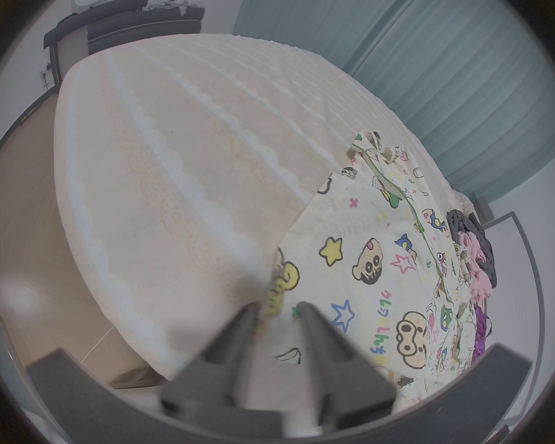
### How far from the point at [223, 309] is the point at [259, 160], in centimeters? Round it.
Just about 12 centimeters.

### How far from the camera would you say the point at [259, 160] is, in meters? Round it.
Looks like 0.13 meters.

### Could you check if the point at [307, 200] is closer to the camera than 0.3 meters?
Yes.

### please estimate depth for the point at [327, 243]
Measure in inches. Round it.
Somewhere near 4 inches.

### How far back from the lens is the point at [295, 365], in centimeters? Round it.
Maybe 7 centimeters.

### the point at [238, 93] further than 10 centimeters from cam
Yes.

